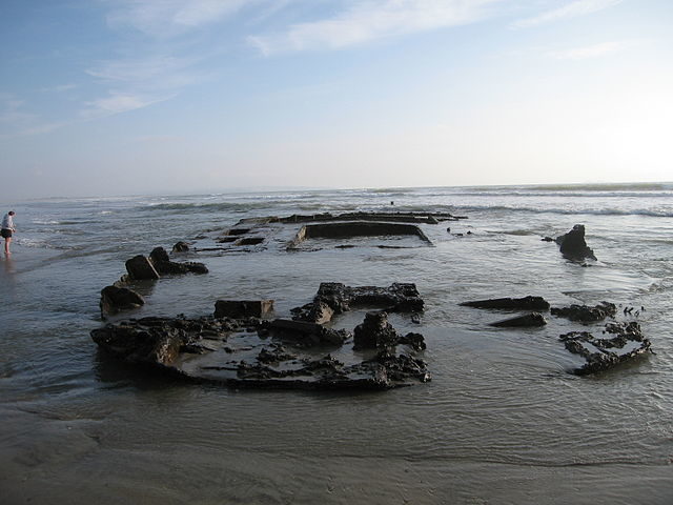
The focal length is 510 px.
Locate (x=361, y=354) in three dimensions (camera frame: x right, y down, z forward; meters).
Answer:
(0.23, 0.94, 4.71)

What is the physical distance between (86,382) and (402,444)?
2678 mm

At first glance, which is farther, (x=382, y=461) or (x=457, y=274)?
(x=457, y=274)

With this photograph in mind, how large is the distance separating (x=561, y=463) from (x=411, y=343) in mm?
2062

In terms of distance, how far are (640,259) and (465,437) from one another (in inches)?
366

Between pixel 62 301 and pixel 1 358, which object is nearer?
pixel 1 358

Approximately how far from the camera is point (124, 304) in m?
6.81

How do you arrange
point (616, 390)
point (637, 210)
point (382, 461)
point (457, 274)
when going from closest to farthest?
point (382, 461), point (616, 390), point (457, 274), point (637, 210)

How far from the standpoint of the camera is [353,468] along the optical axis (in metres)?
2.84

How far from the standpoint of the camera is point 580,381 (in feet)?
13.3

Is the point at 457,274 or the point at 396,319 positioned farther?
the point at 457,274

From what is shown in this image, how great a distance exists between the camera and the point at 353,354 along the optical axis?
15.5ft

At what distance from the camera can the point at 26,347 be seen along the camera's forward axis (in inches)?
204

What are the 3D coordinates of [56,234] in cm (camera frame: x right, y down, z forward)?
(-1143, -75, 2084)

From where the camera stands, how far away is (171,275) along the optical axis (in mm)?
9398

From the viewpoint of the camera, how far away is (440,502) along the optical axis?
2516 millimetres

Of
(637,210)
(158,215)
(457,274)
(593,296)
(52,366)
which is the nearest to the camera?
(52,366)

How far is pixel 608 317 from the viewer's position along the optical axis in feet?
19.2

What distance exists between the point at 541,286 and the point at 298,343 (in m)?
4.50

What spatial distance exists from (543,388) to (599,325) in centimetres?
208

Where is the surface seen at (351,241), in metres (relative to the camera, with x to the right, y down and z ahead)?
(0.46, -0.33, 15.47)

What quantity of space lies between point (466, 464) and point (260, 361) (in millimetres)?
2081

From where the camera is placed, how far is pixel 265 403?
3.71m
